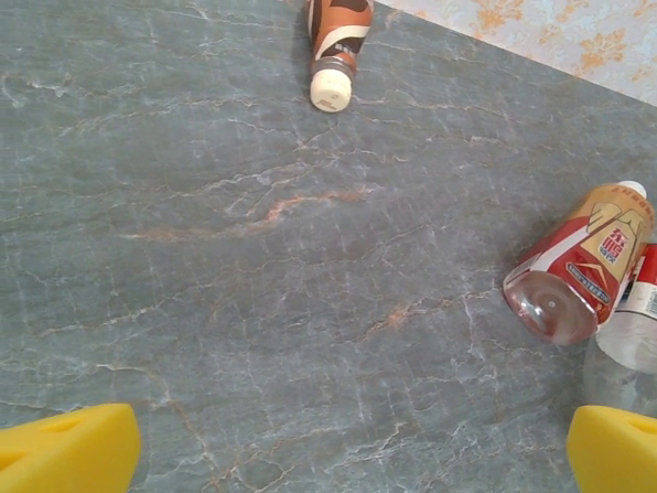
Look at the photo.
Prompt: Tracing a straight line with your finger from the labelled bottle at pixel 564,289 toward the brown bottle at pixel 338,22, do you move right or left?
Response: Left.

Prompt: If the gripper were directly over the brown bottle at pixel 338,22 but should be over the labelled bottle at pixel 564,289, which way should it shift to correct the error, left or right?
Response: Right.

